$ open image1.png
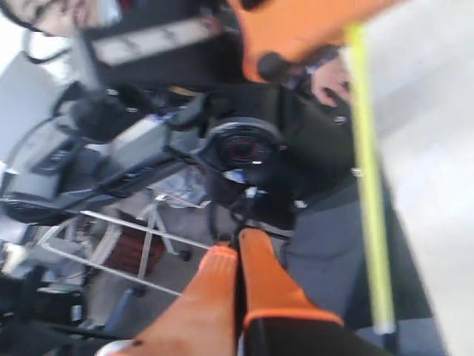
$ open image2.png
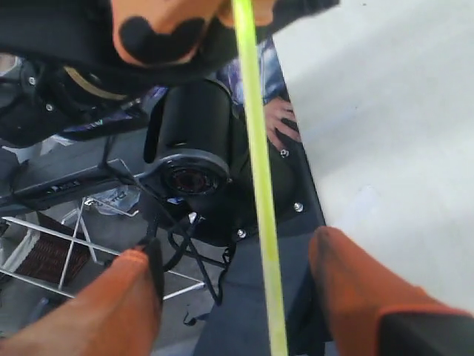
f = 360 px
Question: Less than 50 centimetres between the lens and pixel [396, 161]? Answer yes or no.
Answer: Yes.

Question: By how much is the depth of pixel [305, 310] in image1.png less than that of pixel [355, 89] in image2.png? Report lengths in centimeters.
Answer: 34.8 centimetres.

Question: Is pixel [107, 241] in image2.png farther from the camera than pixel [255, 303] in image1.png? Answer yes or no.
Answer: Yes.

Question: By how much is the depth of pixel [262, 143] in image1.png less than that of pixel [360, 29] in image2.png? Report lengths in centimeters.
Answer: 18.1 centimetres.

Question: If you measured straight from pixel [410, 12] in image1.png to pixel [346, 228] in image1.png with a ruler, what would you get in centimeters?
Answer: Approximately 26.0 centimetres.

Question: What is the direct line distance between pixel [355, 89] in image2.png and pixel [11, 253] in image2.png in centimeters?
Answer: Approximately 192.1 centimetres.

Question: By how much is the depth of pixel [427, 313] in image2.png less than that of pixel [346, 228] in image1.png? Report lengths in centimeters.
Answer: 27.9 centimetres.

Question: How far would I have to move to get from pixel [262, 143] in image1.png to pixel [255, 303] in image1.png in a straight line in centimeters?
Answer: Approximately 21.6 centimetres.

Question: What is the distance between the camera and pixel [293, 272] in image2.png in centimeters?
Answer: Approximately 35.1 centimetres.

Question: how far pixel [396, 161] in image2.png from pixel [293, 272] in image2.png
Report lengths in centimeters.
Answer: Approximately 14.3 centimetres.

